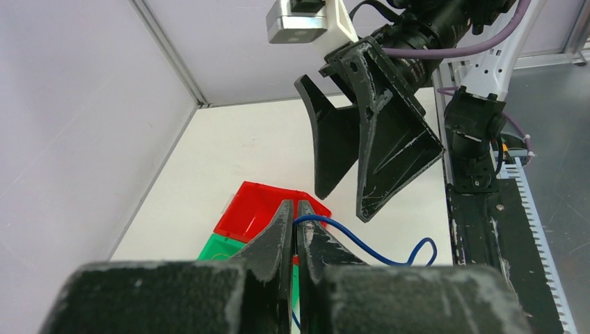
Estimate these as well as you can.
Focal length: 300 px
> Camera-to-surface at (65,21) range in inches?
24.6 inches.
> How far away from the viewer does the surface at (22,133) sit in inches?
21.6 inches.
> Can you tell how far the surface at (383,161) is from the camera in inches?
8.8 inches.
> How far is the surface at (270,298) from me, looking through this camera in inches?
1.8 inches.
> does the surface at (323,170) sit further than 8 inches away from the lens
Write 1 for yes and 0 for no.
1
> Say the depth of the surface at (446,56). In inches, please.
9.9 inches.
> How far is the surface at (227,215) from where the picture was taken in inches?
22.1 inches.
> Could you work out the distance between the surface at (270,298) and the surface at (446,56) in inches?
10.6 inches.
